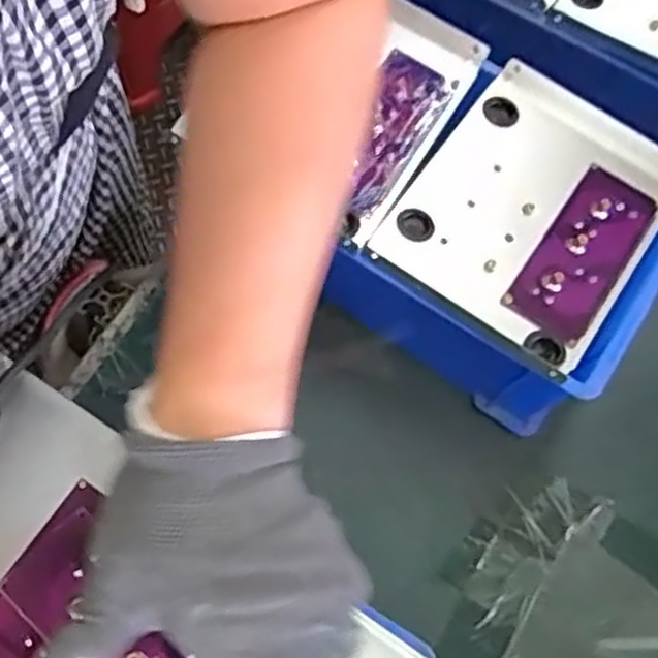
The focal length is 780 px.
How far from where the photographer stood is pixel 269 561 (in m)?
0.300

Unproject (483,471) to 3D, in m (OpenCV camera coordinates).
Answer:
(0.106, 0.102, 0.570)

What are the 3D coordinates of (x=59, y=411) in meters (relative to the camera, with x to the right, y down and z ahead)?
(-0.154, 0.047, 0.427)

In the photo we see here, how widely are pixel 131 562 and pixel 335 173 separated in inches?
7.18

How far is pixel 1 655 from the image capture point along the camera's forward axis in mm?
361

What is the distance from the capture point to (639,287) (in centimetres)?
57.2

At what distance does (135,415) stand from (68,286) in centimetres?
32.3

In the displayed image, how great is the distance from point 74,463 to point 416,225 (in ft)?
0.882

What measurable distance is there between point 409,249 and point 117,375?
0.703ft

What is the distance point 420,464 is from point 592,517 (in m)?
0.123

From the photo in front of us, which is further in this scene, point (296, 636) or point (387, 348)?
point (387, 348)

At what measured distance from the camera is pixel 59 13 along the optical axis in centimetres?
26.5

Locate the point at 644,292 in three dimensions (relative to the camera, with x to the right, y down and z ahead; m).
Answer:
(0.203, -0.020, 0.572)

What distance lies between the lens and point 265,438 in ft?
1.030

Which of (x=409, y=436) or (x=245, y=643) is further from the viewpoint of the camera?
(x=409, y=436)

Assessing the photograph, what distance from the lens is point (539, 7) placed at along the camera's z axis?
660 mm

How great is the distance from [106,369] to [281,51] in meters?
0.286

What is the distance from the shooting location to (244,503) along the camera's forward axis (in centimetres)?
30.2

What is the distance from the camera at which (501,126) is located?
23.44 inches

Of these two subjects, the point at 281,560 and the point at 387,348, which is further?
the point at 387,348

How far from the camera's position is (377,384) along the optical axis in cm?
57.2
